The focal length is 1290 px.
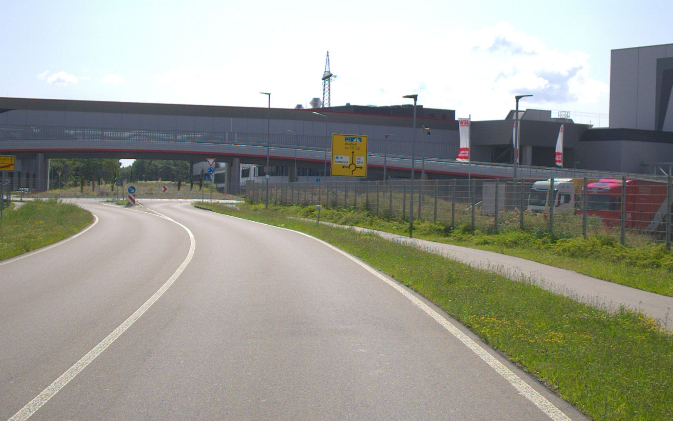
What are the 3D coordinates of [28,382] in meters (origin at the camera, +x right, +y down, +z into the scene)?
(-2.42, 1.35, 10.17)

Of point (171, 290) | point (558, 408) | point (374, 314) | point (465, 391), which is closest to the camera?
point (558, 408)

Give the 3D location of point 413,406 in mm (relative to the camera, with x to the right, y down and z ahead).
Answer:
(547, 1378, 9165)

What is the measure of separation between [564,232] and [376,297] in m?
18.7

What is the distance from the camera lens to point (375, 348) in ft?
40.7

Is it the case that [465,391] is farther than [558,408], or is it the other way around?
[465,391]

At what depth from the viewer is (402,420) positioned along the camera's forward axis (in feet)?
28.0

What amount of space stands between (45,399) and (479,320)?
6.27 metres

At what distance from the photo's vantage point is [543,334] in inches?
551

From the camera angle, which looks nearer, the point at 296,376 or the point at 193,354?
the point at 296,376

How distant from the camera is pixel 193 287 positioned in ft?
65.1

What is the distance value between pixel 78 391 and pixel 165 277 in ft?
39.2

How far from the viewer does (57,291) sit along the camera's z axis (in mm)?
18631

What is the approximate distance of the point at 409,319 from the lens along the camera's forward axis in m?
15.1

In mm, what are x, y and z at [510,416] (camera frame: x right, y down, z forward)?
(1178, 1380, 8723)

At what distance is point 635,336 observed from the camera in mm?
13800

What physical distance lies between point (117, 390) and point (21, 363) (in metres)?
1.87

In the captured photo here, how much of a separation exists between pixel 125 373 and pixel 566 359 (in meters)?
3.92

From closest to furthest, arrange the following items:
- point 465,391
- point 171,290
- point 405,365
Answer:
1. point 465,391
2. point 405,365
3. point 171,290

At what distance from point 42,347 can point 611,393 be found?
558 cm

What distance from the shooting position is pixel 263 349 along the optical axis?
1224 cm

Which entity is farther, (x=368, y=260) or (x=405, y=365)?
(x=368, y=260)

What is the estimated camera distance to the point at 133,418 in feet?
28.3
